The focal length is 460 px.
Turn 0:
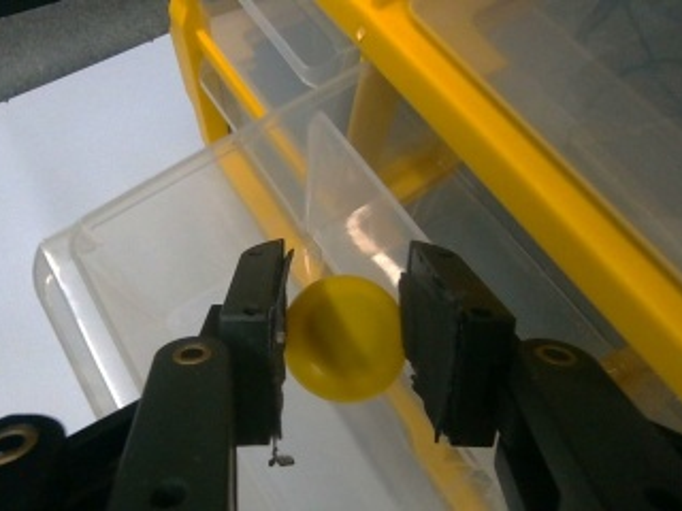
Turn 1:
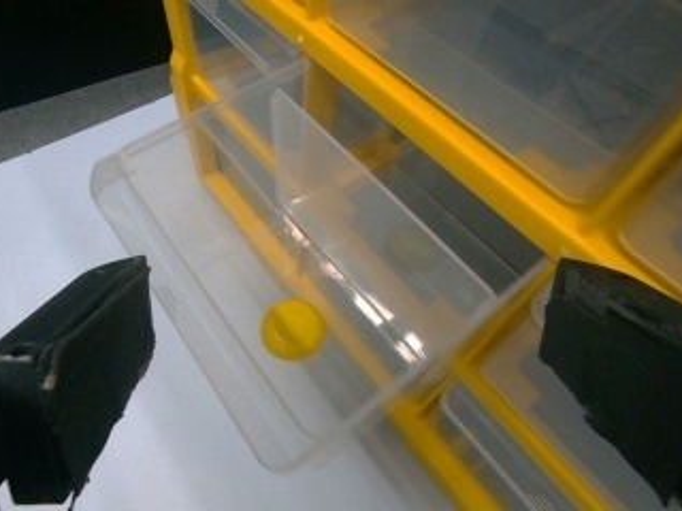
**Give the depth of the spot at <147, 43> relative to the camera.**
1281 millimeters

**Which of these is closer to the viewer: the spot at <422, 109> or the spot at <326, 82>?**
the spot at <422, 109>

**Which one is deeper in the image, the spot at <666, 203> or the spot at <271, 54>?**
the spot at <271, 54>

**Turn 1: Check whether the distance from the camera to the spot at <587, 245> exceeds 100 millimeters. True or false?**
true

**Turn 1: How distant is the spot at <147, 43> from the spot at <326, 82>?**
1334 millimeters

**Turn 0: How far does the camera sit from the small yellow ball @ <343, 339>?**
85 millimeters

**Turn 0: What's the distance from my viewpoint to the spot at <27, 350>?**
267 millimeters

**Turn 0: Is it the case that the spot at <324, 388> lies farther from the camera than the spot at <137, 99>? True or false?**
false

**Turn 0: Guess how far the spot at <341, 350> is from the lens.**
85 millimeters

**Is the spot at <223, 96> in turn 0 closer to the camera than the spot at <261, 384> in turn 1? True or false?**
false

